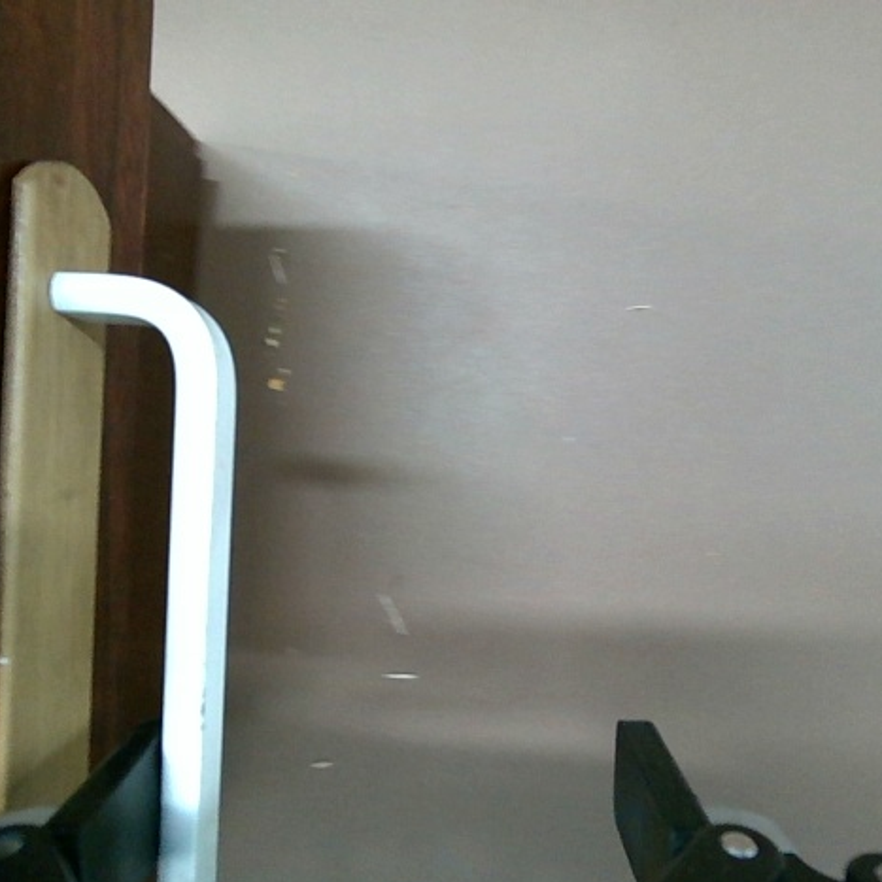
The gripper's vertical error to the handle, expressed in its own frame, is 10 cm up.
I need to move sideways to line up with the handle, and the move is 6 cm left.
